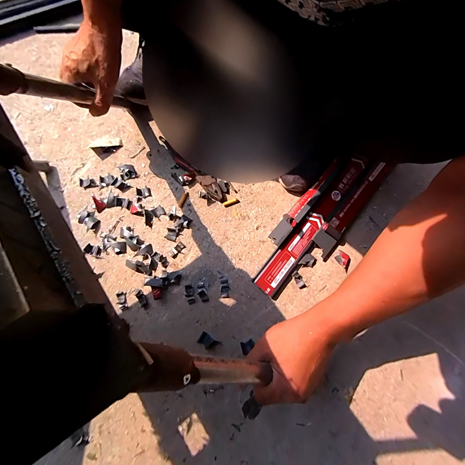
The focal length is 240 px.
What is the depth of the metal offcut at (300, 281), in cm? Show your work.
Opposite edges: (294, 271), (304, 288)
Actual span ≈ 4.0 cm
Apparent span = √((304 − 294)² + (288 − 271)²) = 20 px
Depth = focal length × actual span ÷ apparent span = 240 × 4.0 ÷ 20 = 48.0 cm
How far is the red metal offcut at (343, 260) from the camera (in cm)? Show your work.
Opposite edges: (336, 253), (348, 268)
Actual span ≈ 3.8 cm
Apparent span = √((348 − 336)² + (268 − 253)²) = 19 px
Depth = focal length × actual span ÷ apparent span = 240 × 3.8 ÷ 19 = 48.0 cm
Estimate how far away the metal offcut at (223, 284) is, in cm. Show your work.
Opposite edges: (220, 273), (222, 298)
Actual span ≈ 5.0 cm
Apparent span = √((222 − 220)² + (298 − 273)²) = 25 px
Depth = focal length × actual span ÷ apparent span = 240 × 5.0 ÷ 25 = 48.0 cm
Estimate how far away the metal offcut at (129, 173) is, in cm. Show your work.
Opposite edges: (125, 164), (131, 179)
Actual span ≈ 3.7 cm
Apparent span = √((131 − 125)² + (179 − 164)²) = 16 px
Depth = focal length × actual span ÷ apparent span = 240 × 3.7 ÷ 16 = 55.5 cm
